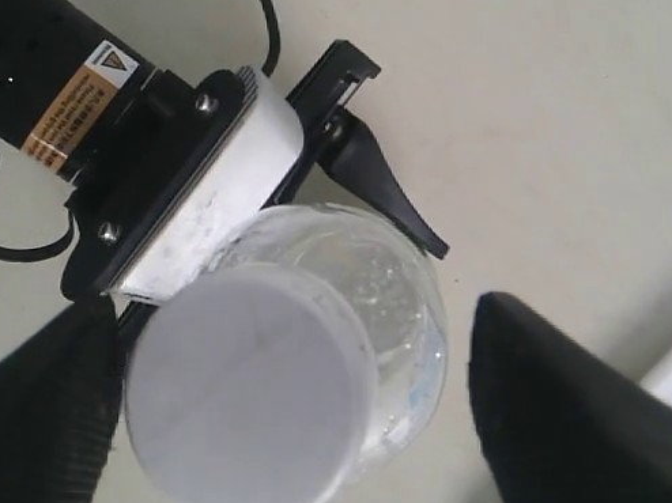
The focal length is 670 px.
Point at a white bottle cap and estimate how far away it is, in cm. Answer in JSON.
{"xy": [252, 377], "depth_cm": 10.4}
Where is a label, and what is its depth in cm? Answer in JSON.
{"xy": [89, 94], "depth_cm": 24.2}
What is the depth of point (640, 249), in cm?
31.0
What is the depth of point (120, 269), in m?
0.189
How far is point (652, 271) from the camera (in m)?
0.308
